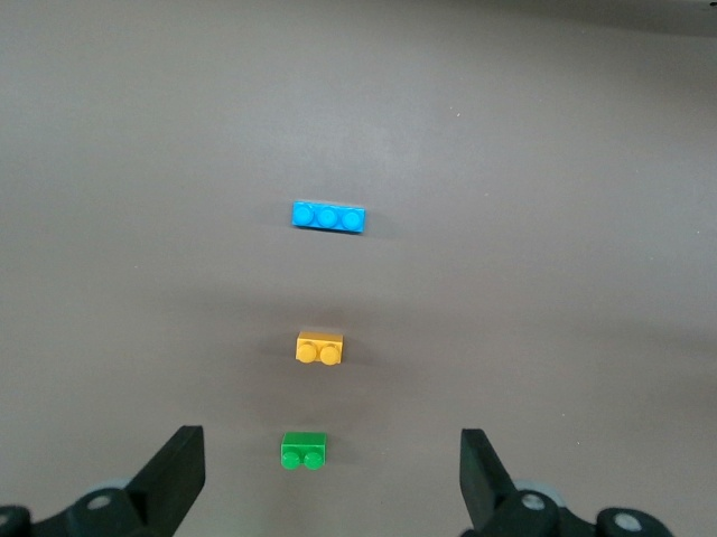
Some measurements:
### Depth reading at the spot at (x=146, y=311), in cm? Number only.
62.4

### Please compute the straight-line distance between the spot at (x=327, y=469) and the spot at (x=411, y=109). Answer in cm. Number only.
55.0

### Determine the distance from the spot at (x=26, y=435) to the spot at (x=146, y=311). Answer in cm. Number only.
26.9

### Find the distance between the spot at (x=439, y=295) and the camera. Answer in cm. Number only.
63.6

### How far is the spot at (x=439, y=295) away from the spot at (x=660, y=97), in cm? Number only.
41.7

